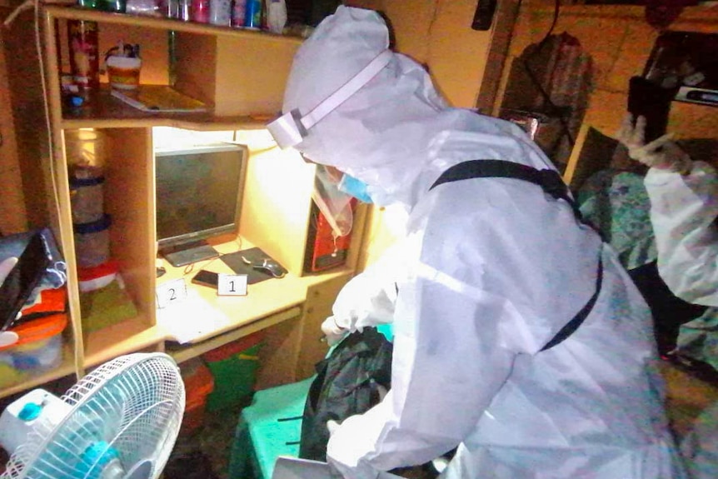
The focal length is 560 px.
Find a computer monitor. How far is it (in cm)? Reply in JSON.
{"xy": [196, 198], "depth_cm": 175.6}
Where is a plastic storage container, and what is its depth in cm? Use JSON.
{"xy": [233, 372], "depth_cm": 194.5}
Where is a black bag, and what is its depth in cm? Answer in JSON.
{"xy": [344, 387], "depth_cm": 143.2}
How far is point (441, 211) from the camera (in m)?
1.01
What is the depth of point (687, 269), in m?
1.09
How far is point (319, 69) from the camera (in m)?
1.13
